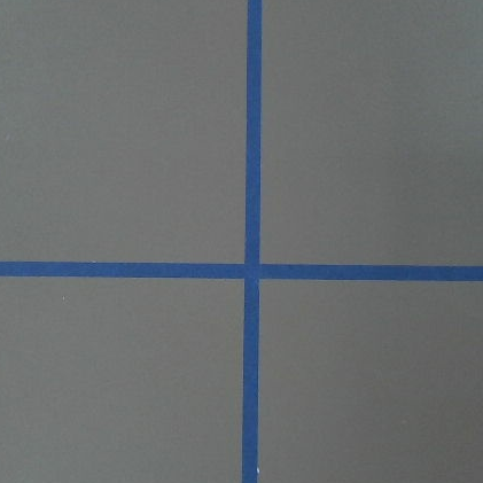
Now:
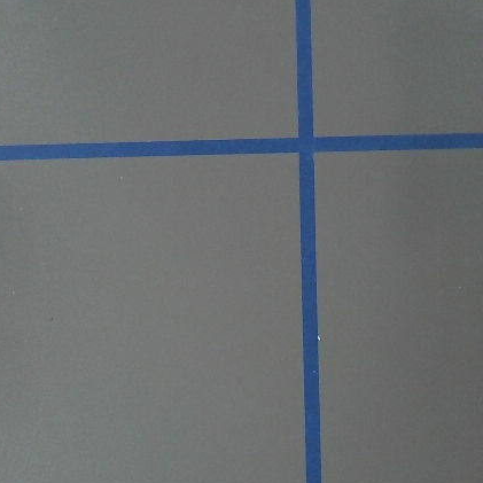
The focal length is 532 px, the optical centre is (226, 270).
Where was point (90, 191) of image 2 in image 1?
[31, 309]
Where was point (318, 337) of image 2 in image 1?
[257, 470]
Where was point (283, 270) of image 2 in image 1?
[225, 398]
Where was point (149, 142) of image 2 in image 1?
[94, 263]
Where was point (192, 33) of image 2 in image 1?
[142, 157]
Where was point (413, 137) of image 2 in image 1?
[358, 267]
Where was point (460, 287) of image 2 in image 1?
[404, 421]
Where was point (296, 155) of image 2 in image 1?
[241, 281]
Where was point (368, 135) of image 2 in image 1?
[313, 264]
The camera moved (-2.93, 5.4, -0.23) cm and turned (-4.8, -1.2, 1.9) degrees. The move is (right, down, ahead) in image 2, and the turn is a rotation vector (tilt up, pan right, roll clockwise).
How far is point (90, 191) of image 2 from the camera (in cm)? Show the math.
In image 1: (31, 309)
Lens distortion: small
Without the rotation = (31, 309) rotated by (4.8, 1.2, -1.9) degrees = (45, 270)
Parallax in y = 270 - 191 = 79 px
Pixels from centre = 270 - 270 = 0 px
Depth = (focal length * move down - pixels from centre * move ahead) / parallax = (532 * 5.4 - 0 * (-0.23)) / 79 = (2872.8 - 0) / 79 = 2872.8 / 79 = 36.4 cm
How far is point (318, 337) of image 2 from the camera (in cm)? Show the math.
In image 1: (257, 470)
Lens distortion: small
Without the rotation = (257, 470) rotated by (4.8, 1.2, -1.9) degrees = (273, 420)
Parallax in y = 420 - 337 = 83 px
Pixels from centre = 420 - 270 = 150 px
Depth = (focal length * move down - pixels from centre * move ahead) / parallax = (532 * 5.4 - 150 * (-0.23)) / 83 = (2872.8 - (-34.5)) / 83 = 2907.3 / 83 = 35.0 cm
